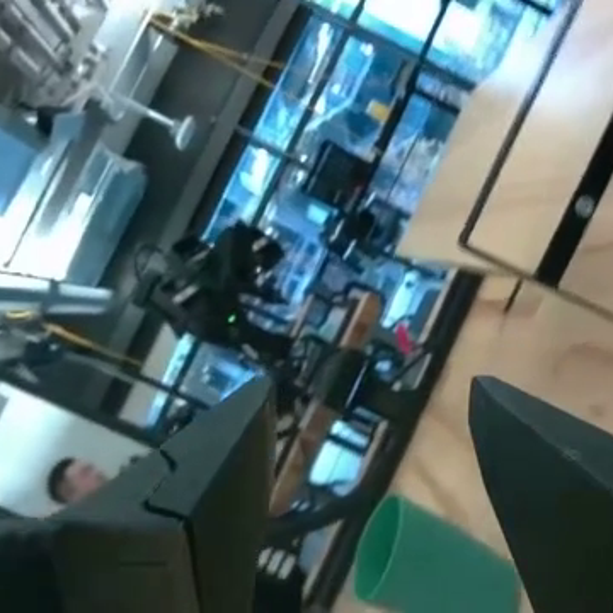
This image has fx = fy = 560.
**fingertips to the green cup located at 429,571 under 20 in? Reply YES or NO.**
YES

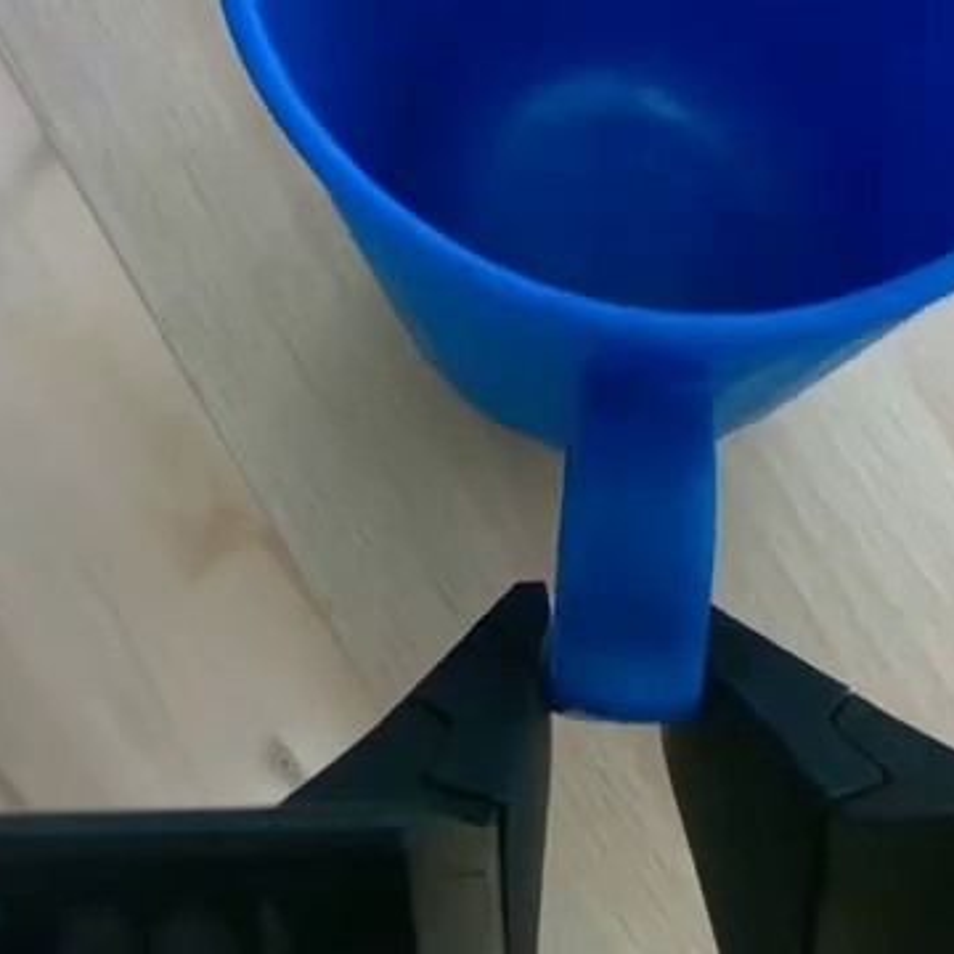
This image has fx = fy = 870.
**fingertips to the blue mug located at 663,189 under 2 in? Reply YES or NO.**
NO

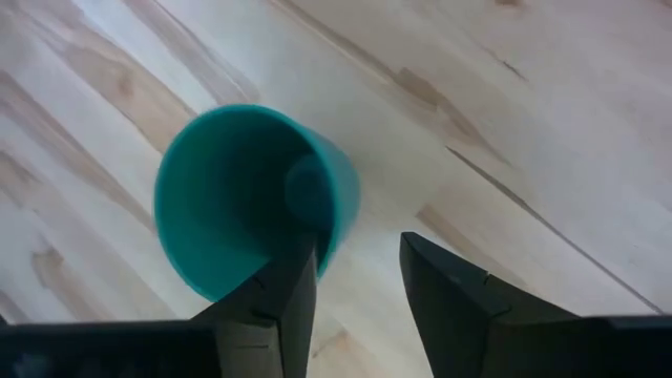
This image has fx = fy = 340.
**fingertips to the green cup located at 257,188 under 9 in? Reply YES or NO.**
YES

